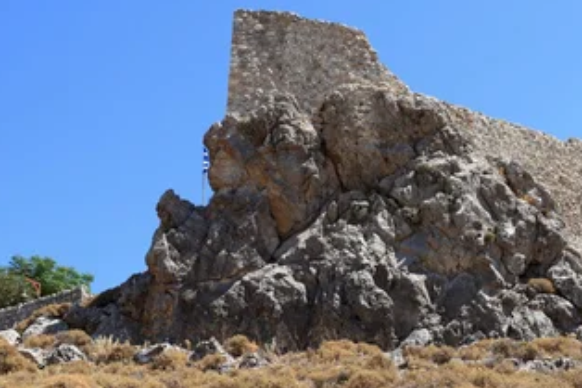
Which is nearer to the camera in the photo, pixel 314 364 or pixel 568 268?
pixel 314 364

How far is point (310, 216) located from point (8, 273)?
20.4m

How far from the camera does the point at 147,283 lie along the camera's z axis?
79.9 ft

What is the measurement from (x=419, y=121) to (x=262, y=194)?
5130mm

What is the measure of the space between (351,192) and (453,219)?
2814 mm

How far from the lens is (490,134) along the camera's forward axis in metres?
30.6

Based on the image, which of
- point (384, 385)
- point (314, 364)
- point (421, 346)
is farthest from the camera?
point (421, 346)

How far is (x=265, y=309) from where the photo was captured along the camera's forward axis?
22743 millimetres

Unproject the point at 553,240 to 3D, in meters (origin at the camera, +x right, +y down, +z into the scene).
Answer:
(7.03, 1.24, 26.18)

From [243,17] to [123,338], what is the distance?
10424 mm

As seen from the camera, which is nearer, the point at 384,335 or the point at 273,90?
the point at 384,335

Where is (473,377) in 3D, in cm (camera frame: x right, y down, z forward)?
(276, 277, 1468)

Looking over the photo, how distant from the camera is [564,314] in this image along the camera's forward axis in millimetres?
24098

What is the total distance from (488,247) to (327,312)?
16.5 feet

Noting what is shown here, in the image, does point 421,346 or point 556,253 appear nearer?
point 421,346

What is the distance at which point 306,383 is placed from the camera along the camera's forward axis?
15.1m

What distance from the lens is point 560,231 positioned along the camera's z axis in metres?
27.0

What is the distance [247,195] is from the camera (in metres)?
25.6

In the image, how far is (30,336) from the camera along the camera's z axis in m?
22.3

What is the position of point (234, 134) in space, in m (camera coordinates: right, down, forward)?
(-1.51, -1.58, 26.24)

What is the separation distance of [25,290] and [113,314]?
55.8ft

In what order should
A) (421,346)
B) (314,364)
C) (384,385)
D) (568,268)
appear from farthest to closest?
(568,268), (421,346), (314,364), (384,385)

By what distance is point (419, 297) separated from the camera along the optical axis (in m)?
23.5
